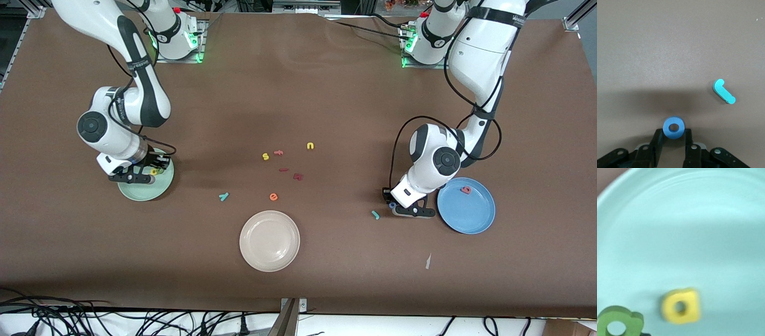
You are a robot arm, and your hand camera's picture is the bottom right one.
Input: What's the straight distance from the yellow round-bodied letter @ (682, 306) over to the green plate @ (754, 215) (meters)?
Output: 0.082
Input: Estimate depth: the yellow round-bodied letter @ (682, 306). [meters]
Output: 0.214
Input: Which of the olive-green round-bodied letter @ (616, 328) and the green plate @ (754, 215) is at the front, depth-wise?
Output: olive-green round-bodied letter
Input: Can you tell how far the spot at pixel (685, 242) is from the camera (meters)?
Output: 0.207
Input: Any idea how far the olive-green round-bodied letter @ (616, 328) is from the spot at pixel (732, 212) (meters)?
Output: 0.113
